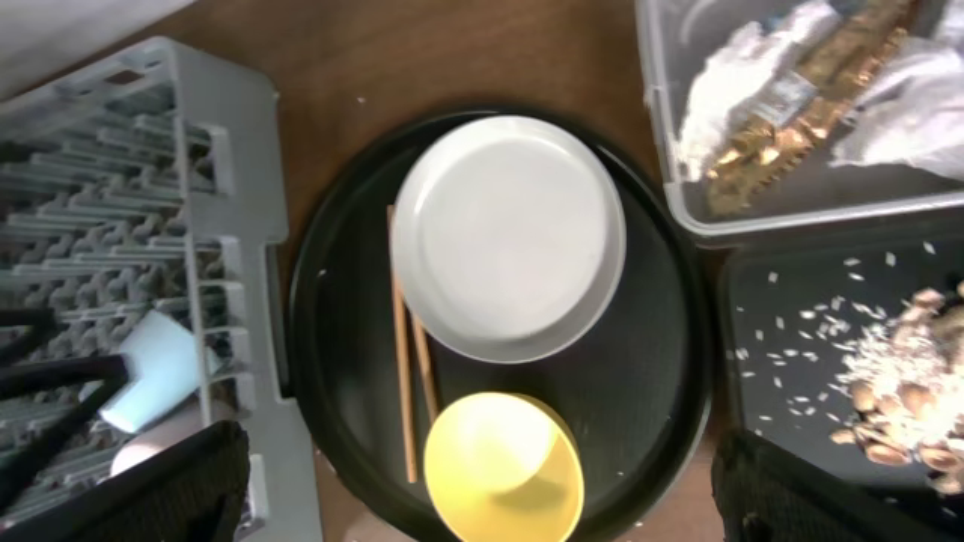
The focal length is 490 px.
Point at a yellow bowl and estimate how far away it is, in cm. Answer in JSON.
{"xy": [503, 471], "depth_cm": 39.2}
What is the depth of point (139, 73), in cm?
48.0
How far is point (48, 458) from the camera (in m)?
0.203
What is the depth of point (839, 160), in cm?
29.7
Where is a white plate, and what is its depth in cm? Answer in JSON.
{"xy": [509, 226], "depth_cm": 38.8}
